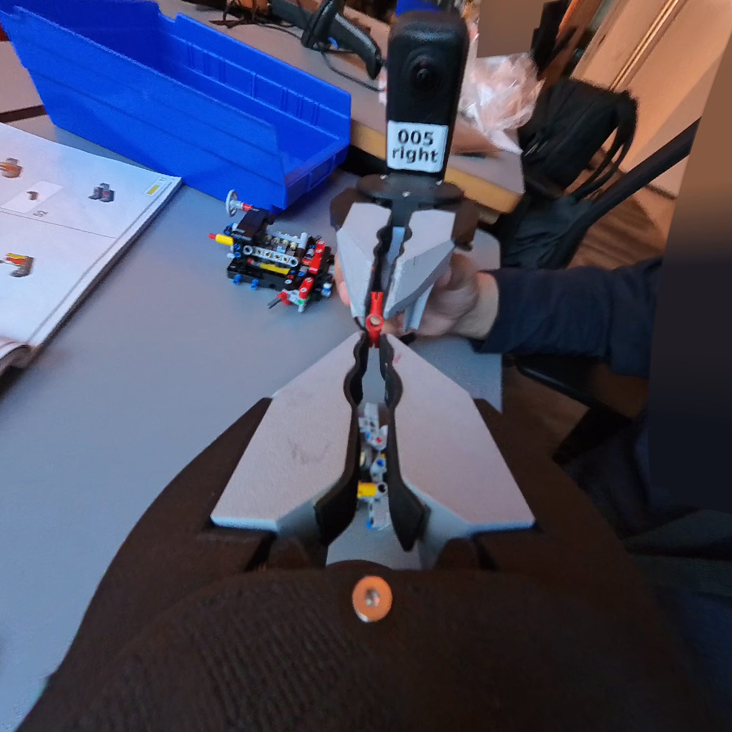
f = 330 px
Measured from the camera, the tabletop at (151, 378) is 0.23 metres away.
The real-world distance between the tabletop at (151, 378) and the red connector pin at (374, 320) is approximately 0.18 metres.
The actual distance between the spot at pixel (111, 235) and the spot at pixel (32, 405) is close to 0.17 metres.
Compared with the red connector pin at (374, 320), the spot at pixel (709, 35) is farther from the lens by 3.18 metres.
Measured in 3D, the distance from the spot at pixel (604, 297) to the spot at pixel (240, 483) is 0.39 metres.
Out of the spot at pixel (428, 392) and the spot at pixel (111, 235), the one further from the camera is the spot at pixel (111, 235).
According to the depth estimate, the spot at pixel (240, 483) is 0.07 metres from the camera.
